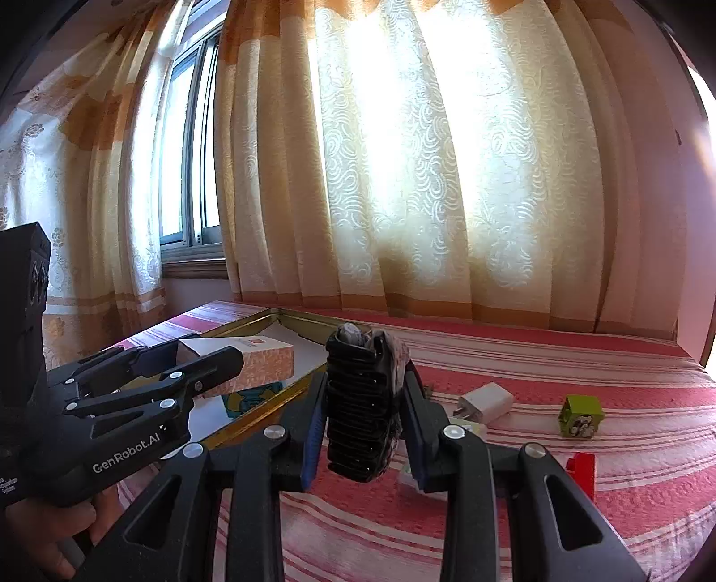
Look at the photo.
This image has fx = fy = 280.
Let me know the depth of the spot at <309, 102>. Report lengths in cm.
Maybe 41.8 centimeters.
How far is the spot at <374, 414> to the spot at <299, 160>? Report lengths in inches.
About 19.8 inches apart.
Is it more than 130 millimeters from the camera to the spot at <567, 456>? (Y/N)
Y
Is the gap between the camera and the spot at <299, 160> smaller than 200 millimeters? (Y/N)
N
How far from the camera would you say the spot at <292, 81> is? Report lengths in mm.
Roughly 404 millimeters.
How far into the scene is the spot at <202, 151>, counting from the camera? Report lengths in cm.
77.5 centimeters.
